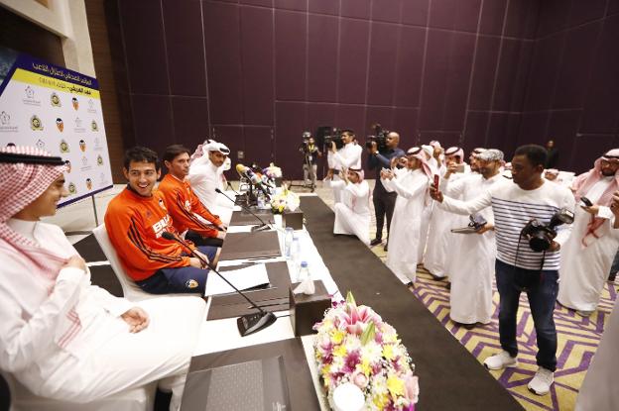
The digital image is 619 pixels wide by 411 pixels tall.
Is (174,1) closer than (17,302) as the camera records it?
No

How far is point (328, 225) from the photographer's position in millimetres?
3613

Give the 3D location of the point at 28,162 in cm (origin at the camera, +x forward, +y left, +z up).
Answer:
(117, 117, 18)

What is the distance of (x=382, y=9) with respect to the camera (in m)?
8.48

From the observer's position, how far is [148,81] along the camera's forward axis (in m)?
7.66

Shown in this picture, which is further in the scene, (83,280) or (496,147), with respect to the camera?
(496,147)

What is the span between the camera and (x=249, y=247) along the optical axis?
7.32 ft

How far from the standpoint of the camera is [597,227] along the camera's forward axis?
280 cm

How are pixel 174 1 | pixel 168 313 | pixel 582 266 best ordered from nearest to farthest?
pixel 168 313 → pixel 582 266 → pixel 174 1

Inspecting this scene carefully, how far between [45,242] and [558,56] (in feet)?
40.2

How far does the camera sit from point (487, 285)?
2.66m

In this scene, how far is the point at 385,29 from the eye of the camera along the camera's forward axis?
866 centimetres

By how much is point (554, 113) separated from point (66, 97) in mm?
11992

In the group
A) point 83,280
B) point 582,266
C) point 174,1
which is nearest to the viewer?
point 83,280

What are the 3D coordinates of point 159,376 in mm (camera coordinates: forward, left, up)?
(1287, 685, -782)

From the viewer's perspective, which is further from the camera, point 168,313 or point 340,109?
point 340,109

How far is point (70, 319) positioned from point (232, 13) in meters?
8.70

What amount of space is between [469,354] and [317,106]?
8280 millimetres

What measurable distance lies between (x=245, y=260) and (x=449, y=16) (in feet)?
34.7

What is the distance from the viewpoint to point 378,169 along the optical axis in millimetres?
4543

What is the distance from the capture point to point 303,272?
1.76 meters

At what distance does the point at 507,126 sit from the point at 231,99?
9.47m

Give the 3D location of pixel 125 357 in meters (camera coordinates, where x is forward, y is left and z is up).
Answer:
(1.28, 0.84, -0.69)
